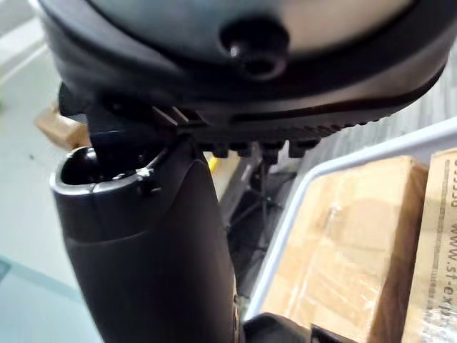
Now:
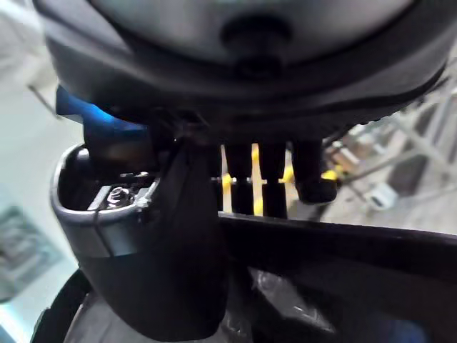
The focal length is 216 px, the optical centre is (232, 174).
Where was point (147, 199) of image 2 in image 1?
moved
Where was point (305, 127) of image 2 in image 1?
on the gripper
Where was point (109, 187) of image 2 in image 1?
moved
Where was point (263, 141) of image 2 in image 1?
on the gripper
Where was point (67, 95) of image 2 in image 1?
on the gripper
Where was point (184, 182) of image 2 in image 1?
on the gripper
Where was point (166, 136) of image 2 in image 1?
on the gripper
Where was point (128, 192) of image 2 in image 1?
moved
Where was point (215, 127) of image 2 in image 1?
on the gripper
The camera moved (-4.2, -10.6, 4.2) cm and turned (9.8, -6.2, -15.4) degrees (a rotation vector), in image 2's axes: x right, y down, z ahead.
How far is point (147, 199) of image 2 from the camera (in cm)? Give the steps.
Same point in image 1: it moved, so can't triangulate
Depth: about 5.8 cm
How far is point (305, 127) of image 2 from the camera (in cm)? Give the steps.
Same point in image 1: it moves with the camera, so can't triangulate
Depth: about 6.4 cm
